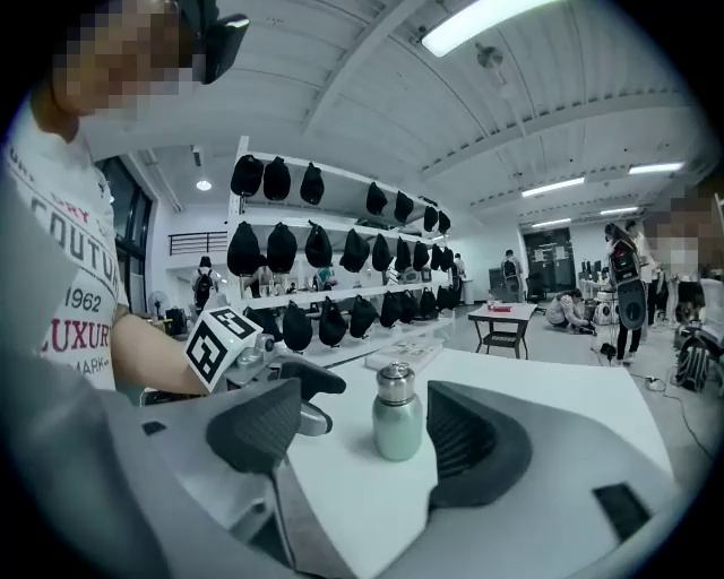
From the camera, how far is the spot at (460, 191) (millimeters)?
2923 mm
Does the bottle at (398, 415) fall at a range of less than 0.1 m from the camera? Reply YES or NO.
NO
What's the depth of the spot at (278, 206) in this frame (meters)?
1.302 m
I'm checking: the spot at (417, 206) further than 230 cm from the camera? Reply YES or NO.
NO
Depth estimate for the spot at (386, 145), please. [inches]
70.2 in
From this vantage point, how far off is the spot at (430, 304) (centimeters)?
136.1 cm
